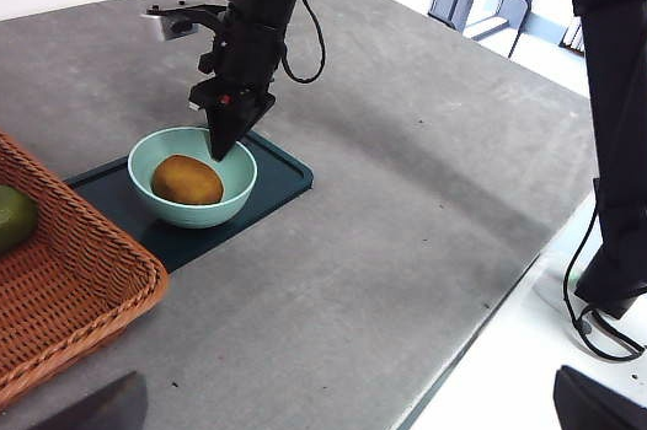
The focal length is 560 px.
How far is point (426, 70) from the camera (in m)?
0.974
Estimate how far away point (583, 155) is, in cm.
87.7
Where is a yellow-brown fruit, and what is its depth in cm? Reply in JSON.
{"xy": [187, 179], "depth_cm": 55.6}
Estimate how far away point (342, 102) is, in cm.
83.4
